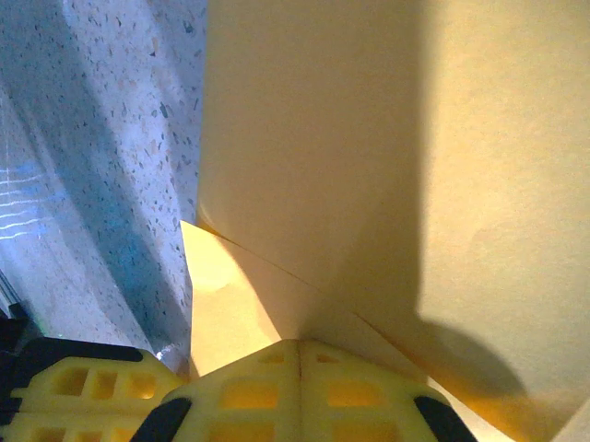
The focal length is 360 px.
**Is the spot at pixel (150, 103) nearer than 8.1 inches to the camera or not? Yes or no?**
Yes

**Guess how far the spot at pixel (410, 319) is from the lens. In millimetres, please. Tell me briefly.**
The range from the camera to the spot at pixel (410, 319) is 70 millimetres.

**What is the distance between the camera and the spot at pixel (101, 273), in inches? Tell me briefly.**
In this image, the depth of the spot at pixel (101, 273) is roughly 7 inches.

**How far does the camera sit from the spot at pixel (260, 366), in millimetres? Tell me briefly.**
Along the camera's viewing axis, the spot at pixel (260, 366) is 75 millimetres out.

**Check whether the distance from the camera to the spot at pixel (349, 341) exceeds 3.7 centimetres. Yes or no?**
Yes

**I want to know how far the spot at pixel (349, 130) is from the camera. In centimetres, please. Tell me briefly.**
The spot at pixel (349, 130) sits 7 centimetres from the camera.

